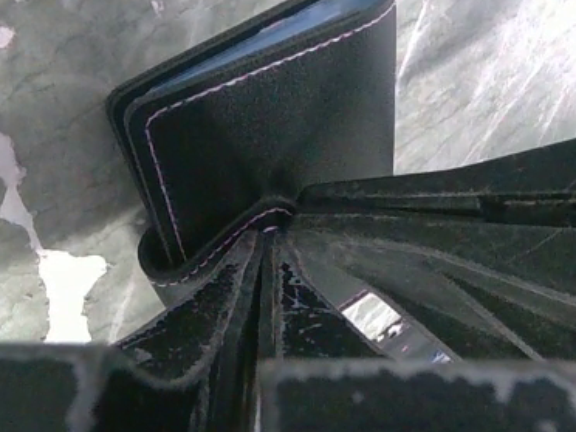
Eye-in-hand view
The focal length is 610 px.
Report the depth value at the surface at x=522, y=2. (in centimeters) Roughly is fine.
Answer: Approximately 21 cm.
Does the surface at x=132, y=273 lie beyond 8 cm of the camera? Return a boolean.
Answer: True
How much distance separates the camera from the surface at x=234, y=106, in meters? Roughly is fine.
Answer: Approximately 0.13 m.
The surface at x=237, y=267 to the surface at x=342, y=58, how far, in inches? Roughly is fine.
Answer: Approximately 2 in.
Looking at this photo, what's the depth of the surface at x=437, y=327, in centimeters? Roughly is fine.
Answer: Approximately 15 cm.
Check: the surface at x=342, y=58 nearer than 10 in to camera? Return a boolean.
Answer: True
